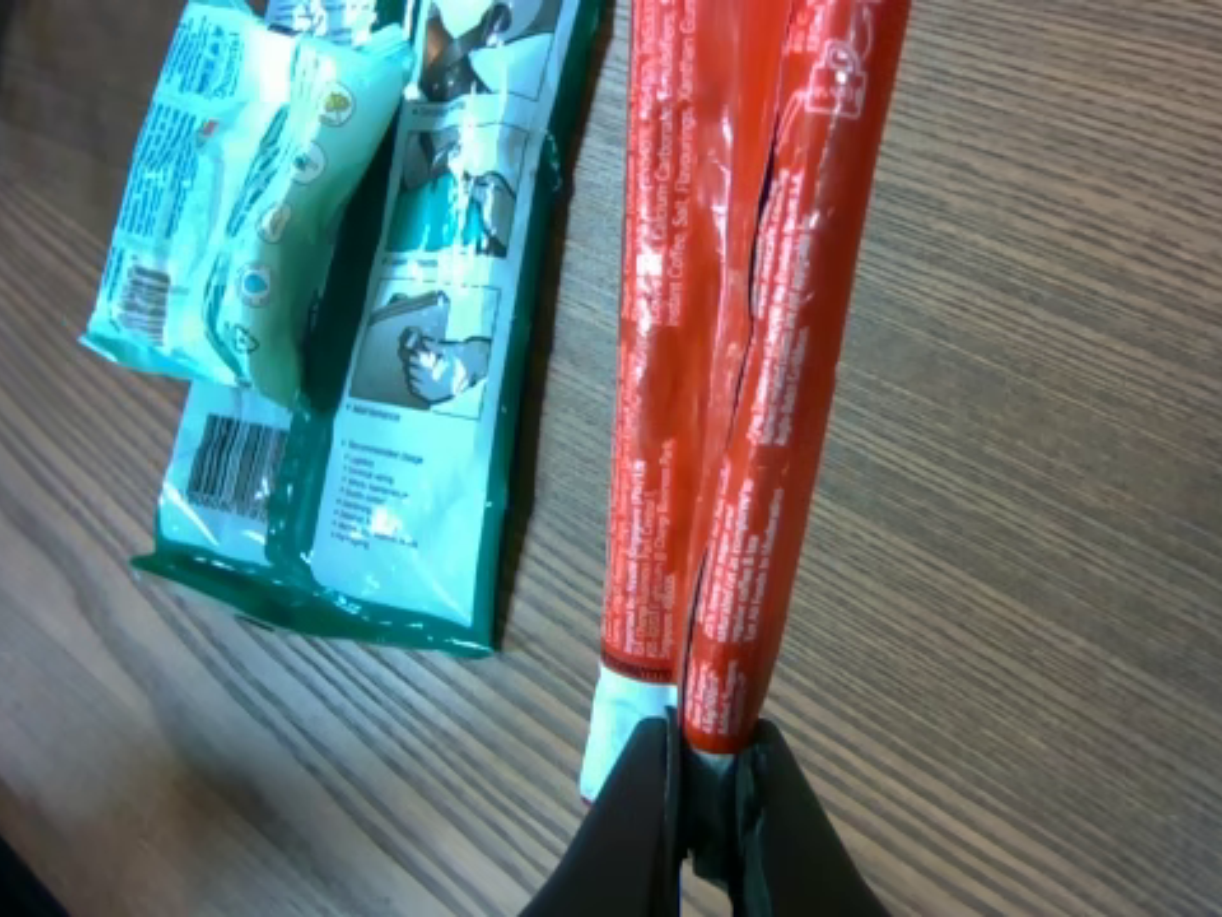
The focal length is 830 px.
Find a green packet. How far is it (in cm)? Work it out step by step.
Position in the image: (273, 103)
Opposite edges: (133, 153), (339, 221)
Apparent size = √((339 - 133)² + (221 - 153)²) = 217 px
Actual size ≈ 6.6 cm
Depth = focal length × actual size / apparent size = 830 × 6.6 / 217 = 25.2 cm
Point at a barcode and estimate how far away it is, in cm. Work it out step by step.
Position in the image: (240, 449)
Opposite edges: (224, 509), (245, 423)
Apparent size = √((245 - 224)² + (509 - 423)²) = 89 px
Actual size ≈ 3.0 cm
Depth = focal length × actual size / apparent size = 830 × 3.0 / 89 = 28.0 cm
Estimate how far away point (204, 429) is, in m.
0.28
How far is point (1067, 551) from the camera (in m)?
0.19
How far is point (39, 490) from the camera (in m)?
0.33
